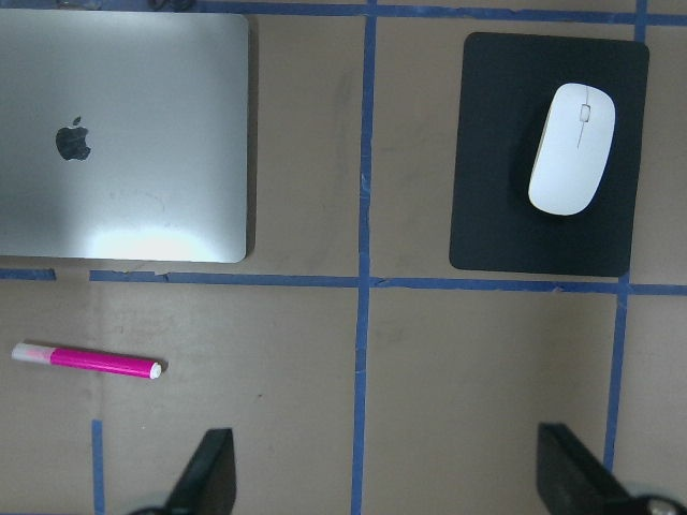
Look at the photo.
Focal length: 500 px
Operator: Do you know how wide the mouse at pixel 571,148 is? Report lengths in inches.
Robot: I'd say 2.3 in.
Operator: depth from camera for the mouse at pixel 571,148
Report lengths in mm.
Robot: I'd estimate 425 mm.
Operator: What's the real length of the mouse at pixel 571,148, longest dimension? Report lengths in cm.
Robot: I'd guess 11.3 cm.
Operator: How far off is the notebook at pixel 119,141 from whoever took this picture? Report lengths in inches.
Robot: Looks like 17.3 in.
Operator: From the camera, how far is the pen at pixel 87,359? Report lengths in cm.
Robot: Roughly 45.4 cm from the viewpoint.
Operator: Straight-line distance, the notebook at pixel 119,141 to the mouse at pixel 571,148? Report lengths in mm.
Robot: Roughly 391 mm.
